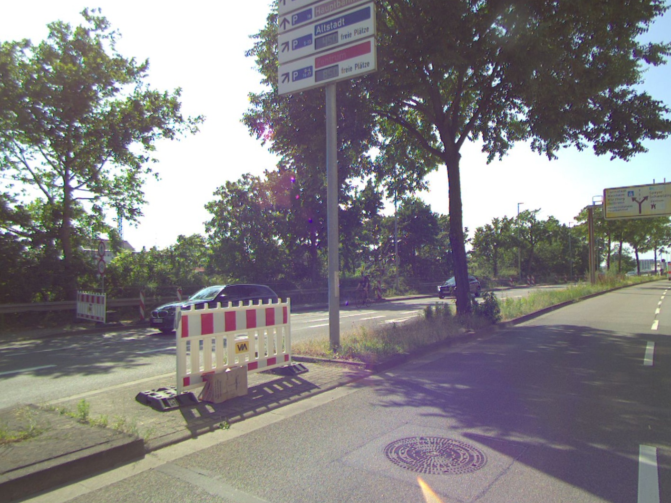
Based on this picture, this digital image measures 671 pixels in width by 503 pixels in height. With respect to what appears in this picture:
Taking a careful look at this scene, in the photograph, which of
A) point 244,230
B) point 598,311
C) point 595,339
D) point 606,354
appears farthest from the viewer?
point 244,230

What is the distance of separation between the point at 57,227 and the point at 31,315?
13.2ft

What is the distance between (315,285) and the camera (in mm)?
28430

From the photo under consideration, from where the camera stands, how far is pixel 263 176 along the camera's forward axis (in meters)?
32.6

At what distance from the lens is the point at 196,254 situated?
25.0 meters

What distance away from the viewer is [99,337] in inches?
490

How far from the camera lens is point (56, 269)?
1765cm

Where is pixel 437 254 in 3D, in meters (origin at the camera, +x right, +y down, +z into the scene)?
(10.23, 0.28, 47.28)

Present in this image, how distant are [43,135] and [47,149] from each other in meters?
0.87

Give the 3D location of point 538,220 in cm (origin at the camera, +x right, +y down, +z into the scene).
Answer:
(2844, -410, 6615)

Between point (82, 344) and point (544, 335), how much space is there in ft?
35.8

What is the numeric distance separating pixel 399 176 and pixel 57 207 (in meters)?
13.8

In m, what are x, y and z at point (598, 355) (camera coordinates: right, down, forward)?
(4.55, 1.74, 8.13)

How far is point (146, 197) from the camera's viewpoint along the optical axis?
2353 cm

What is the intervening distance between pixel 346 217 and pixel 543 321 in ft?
60.1

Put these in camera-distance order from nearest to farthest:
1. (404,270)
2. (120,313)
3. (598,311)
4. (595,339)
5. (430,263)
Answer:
1. (595,339)
2. (598,311)
3. (120,313)
4. (404,270)
5. (430,263)

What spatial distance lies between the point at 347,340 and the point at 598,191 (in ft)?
108

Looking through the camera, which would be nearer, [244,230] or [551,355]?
[551,355]

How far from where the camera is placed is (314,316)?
16.6 meters

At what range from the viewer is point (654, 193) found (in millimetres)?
32928

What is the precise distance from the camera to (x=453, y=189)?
13942 mm

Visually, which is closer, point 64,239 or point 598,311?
point 598,311

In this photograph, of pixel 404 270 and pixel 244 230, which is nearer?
pixel 244 230
